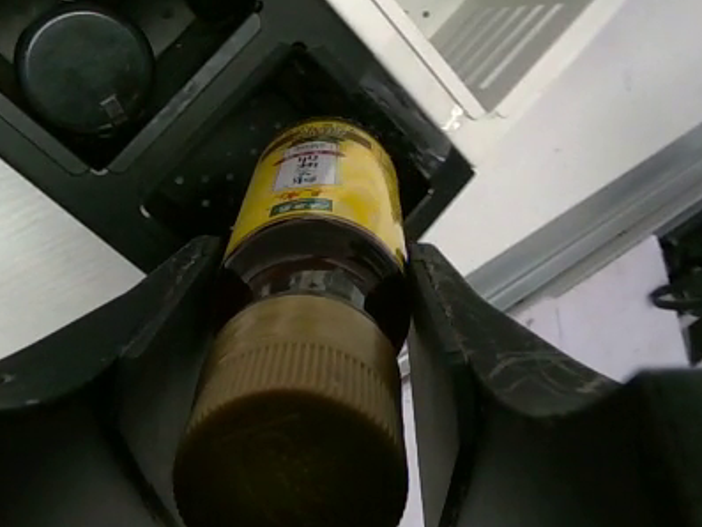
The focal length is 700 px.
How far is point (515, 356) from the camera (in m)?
0.084
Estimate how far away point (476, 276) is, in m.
0.435
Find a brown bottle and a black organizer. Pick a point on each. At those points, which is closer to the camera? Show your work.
Brown bottle: at (292, 471), depth ~ 8.7 cm
Black organizer: at (218, 50), depth ~ 22.2 cm
Comparison: 8.7 < 22.2
Closer: brown bottle
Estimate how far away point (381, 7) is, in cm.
23.9
